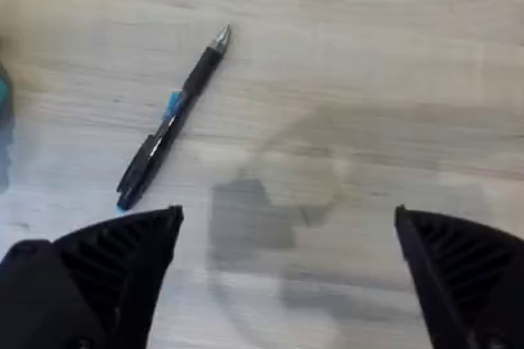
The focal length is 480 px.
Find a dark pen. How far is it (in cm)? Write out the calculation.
Position in the image: (145, 164)
Edges: (119, 208), (228, 26)
Apparent span = √((228 − 119)² + (208 − 26)²) = 212 px
Physical span ≈ 14.7 cm
Depth = focal length × physical span / apparent span = 480 × 14.7 / 212 = 33.3 cm
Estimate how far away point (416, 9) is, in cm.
32.6
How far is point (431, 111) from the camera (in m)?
0.330
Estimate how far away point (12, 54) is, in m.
0.336
